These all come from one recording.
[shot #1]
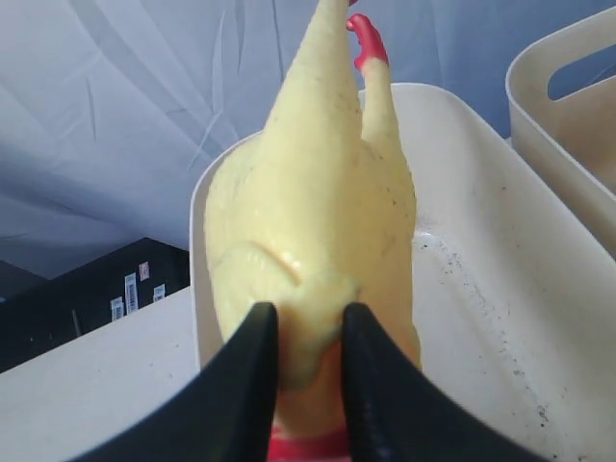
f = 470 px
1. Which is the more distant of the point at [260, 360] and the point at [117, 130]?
the point at [117, 130]
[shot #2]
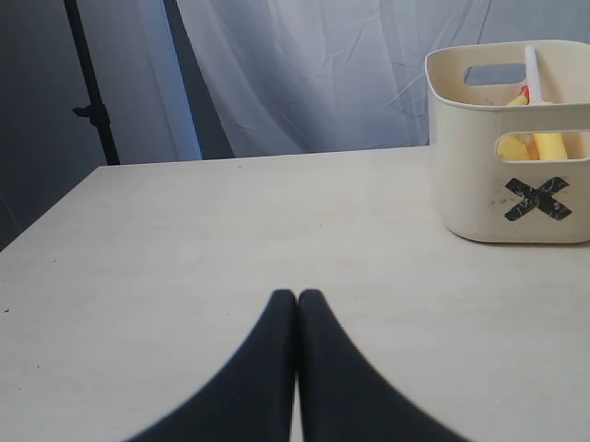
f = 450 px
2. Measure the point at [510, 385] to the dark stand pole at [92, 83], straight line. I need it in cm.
74.4cm
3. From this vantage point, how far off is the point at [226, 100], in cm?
94.7cm
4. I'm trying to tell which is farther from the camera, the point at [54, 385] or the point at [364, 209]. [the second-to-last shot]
the point at [54, 385]
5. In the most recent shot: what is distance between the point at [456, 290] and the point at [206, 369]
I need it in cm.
21.9cm
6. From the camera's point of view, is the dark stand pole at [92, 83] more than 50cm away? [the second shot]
yes
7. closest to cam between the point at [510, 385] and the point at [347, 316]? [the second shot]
the point at [510, 385]
